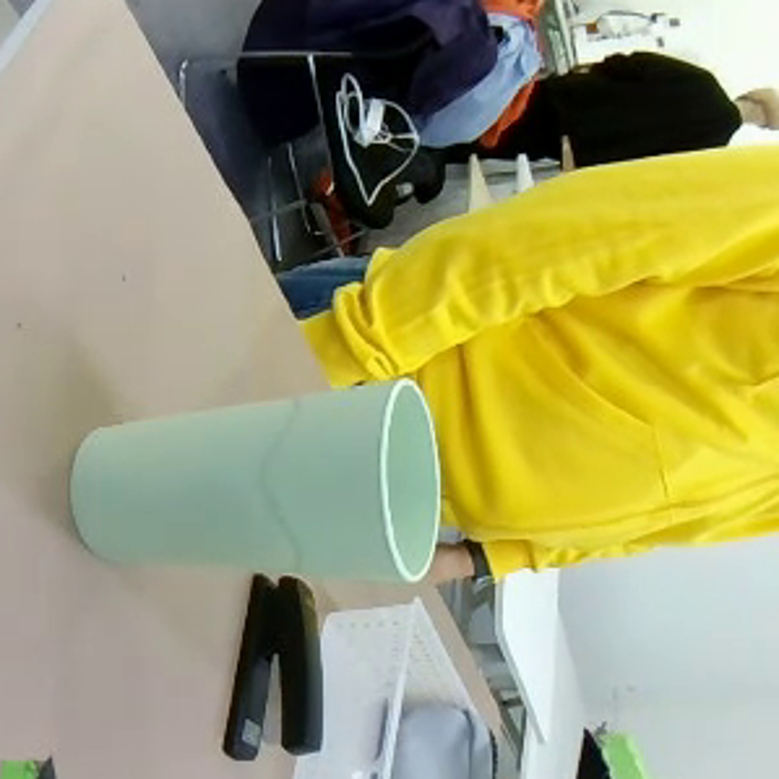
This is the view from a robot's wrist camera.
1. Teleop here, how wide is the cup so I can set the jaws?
7.2 centimeters
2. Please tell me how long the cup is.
17.5 centimeters
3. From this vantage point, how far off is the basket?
67.9 centimeters
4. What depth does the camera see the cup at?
37.9 centimeters
